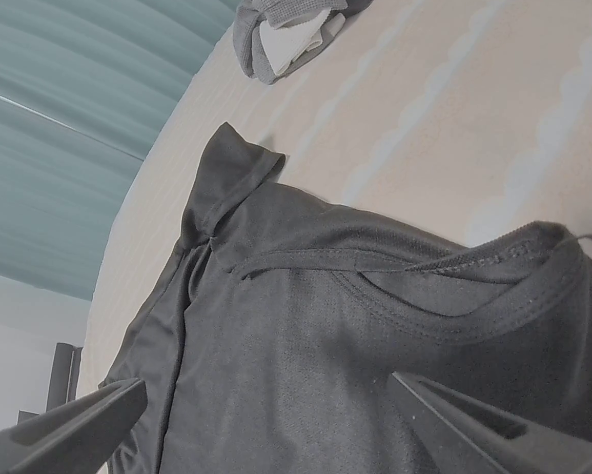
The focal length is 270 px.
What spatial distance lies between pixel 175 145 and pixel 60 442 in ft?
2.36

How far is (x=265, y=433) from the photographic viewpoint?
132 mm

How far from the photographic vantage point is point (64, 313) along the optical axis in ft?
5.90

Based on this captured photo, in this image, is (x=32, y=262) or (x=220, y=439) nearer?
(x=220, y=439)

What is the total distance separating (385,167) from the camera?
0.15 m

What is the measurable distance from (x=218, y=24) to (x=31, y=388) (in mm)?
2971

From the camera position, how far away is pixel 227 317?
19.9cm

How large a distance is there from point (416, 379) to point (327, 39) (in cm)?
29.8

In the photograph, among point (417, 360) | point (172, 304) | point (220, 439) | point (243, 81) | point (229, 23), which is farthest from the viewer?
point (229, 23)

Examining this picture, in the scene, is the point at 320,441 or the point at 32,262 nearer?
the point at 320,441

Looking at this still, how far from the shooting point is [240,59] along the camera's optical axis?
1.135 ft

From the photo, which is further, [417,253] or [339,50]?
[339,50]

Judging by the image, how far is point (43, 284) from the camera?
171.0 cm

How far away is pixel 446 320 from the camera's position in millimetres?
98

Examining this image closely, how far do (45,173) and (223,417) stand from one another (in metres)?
1.91

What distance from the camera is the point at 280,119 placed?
256 millimetres

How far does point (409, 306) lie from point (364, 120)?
0.13m

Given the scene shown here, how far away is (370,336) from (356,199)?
0.255ft

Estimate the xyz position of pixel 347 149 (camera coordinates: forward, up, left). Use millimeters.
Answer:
(177, 60, -36)

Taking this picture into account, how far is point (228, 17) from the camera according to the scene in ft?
3.57

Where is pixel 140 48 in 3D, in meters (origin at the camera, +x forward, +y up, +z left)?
(1.030, 0.965, 0.748)

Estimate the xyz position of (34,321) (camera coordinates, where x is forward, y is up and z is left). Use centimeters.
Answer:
(152.7, -71.3, 220.6)

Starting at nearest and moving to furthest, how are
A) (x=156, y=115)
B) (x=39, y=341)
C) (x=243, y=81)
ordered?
1. (x=243, y=81)
2. (x=156, y=115)
3. (x=39, y=341)
